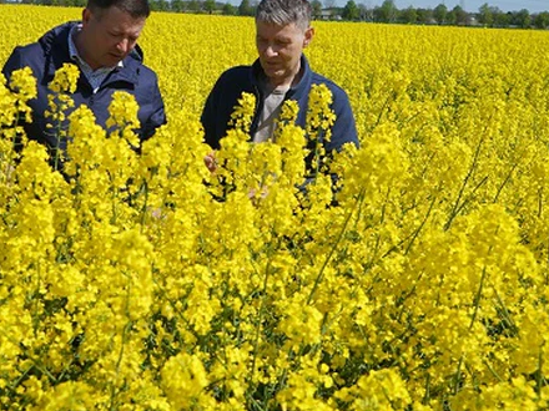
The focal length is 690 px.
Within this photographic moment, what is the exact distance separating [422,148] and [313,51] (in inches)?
489

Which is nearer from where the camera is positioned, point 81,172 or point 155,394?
point 155,394

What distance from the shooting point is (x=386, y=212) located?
14.4 ft

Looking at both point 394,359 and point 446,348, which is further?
point 394,359

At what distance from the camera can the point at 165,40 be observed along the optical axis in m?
18.2

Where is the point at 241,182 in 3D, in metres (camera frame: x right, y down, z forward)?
(-0.17, -0.12, 3.40)

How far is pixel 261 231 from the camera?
352 centimetres

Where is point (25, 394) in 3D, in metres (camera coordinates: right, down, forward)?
(-0.88, 0.67, 2.44)

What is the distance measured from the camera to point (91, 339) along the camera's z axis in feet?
7.88

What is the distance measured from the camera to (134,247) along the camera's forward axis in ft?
6.90

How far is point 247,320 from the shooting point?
2964 millimetres

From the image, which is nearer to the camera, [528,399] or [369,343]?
[528,399]

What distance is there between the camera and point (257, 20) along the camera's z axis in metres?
4.70

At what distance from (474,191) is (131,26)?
2875mm

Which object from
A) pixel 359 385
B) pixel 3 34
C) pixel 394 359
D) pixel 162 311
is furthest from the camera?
pixel 3 34

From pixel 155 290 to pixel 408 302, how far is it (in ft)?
4.14

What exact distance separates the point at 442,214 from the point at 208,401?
2.61 metres

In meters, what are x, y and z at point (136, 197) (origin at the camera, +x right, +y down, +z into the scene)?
(-0.71, -0.04, 3.52)

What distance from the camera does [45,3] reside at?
166ft

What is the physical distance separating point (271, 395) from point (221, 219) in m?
0.73

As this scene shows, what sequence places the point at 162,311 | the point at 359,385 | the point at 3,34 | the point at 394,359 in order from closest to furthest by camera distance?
1. the point at 359,385
2. the point at 162,311
3. the point at 394,359
4. the point at 3,34

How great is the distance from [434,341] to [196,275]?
1175mm

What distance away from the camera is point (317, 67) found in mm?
16014
